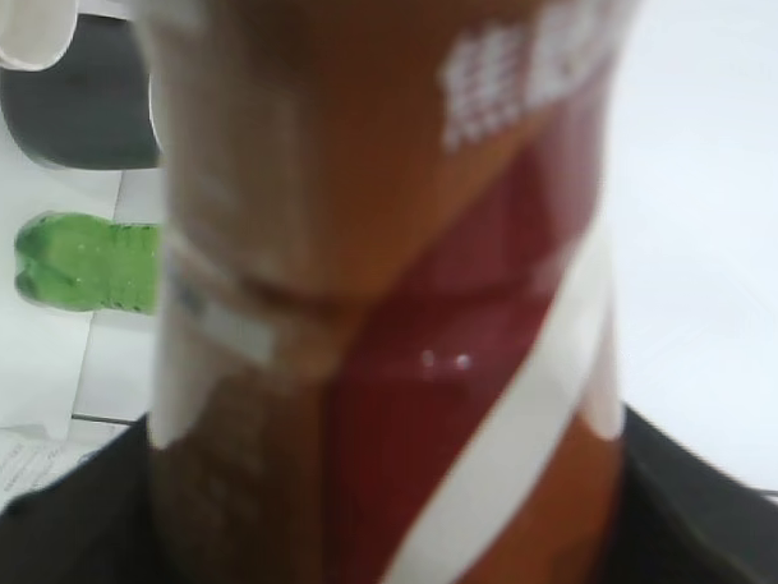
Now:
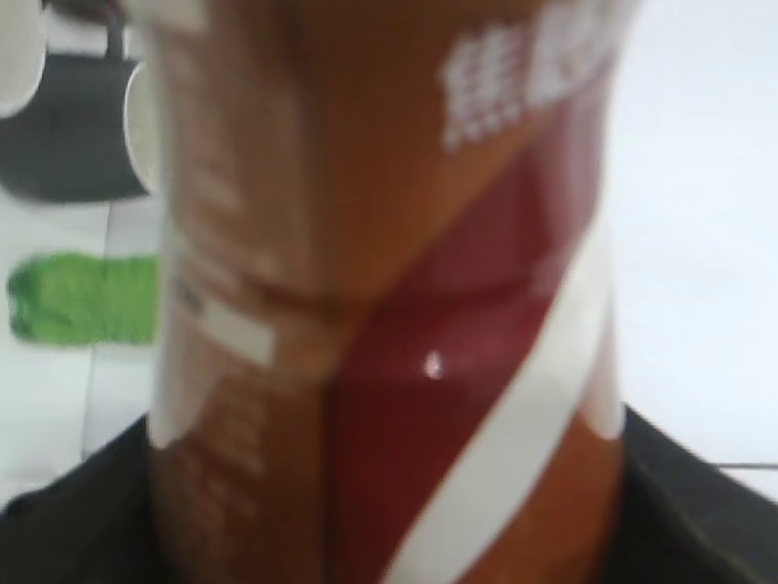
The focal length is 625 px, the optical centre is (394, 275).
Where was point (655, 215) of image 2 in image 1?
[672, 203]
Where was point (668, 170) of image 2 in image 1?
[682, 157]
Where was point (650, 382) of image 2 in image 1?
[678, 373]
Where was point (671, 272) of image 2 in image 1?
[692, 260]
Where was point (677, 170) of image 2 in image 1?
[691, 157]
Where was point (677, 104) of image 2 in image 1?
[686, 90]
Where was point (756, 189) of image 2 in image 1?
[774, 170]
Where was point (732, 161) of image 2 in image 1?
[747, 144]
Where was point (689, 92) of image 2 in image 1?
[697, 77]
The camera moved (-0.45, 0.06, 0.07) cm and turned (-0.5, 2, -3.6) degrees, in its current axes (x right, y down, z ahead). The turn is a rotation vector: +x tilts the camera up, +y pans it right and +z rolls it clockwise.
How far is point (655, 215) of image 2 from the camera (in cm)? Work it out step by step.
Match in image 1: (672, 203)
Lens distortion: small
Corrected for the turn = (672, 203) rotated by (0.5, -2, 3.6) degrees = (651, 215)
Disparity in x = 651 - 655 = -4 px, too small to triangulate
Depth ≈ 53.6 cm
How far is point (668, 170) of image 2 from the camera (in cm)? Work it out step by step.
Match in image 1: (682, 157)
Lens distortion: small
Corrected for the turn = (682, 157) rotated by (0.5, -2, 3.6) degrees = (663, 171)
Disparity in x = 663 - 668 = -5 px, too small to triangulate
Depth ≈ 53.3 cm
